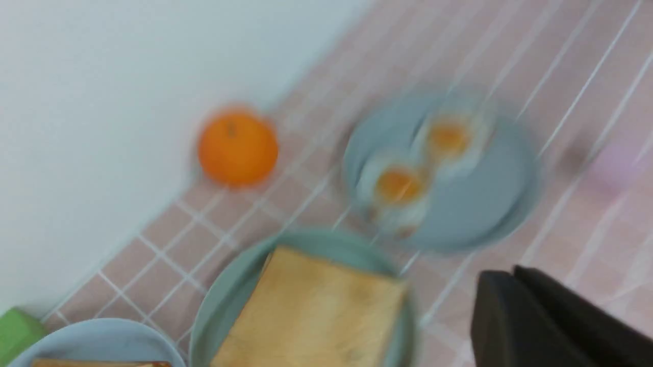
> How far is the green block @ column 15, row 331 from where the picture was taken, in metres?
0.379 m
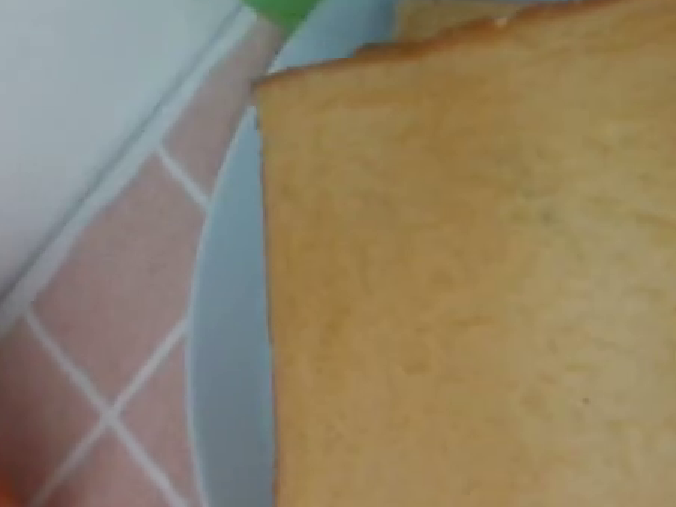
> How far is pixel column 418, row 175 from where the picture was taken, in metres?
0.173 m
